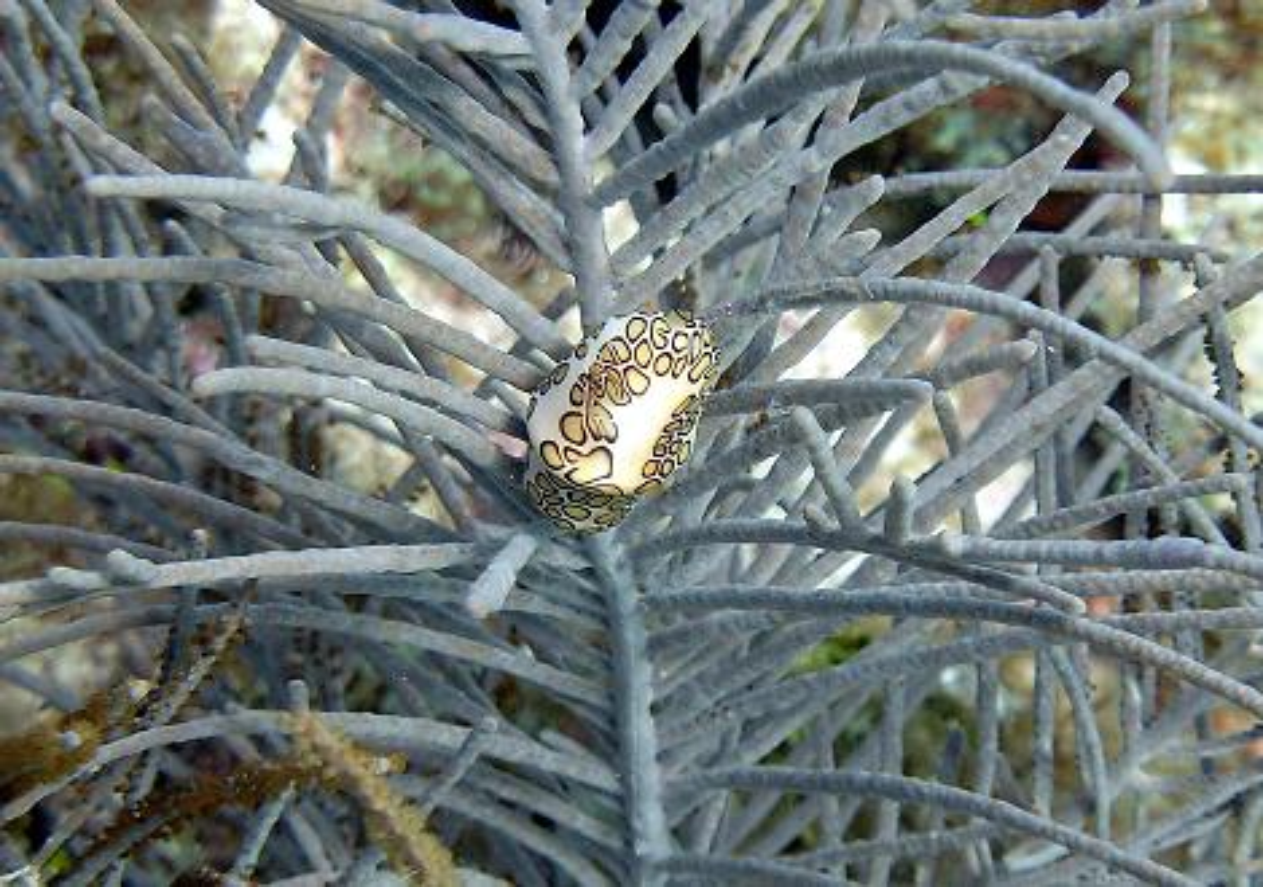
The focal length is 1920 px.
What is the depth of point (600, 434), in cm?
19.6
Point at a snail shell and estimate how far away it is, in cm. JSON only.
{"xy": [619, 417], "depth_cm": 19.6}
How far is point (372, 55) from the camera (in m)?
0.191
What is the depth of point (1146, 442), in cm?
25.6
